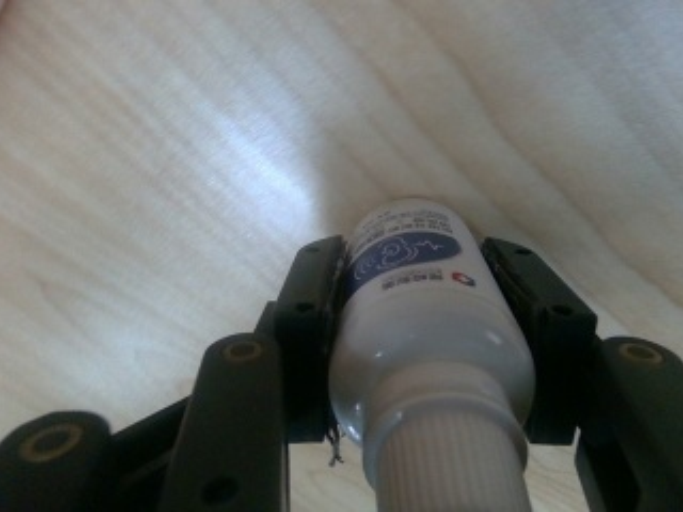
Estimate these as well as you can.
* **the wooden table at x=131, y=214 depth from viewpoint:** 4.6 in
* **direct distance point x=233, y=65–point x=385, y=60:** 1.2 in
* **point x=259, y=180 camera depth:** 4.3 in
* **less depth (point x=385, y=60 vs point x=223, y=329):** Point x=385, y=60
* **distance camera to point x=436, y=75:** 3.7 in
* **point x=233, y=65 camera distance:** 3.9 in
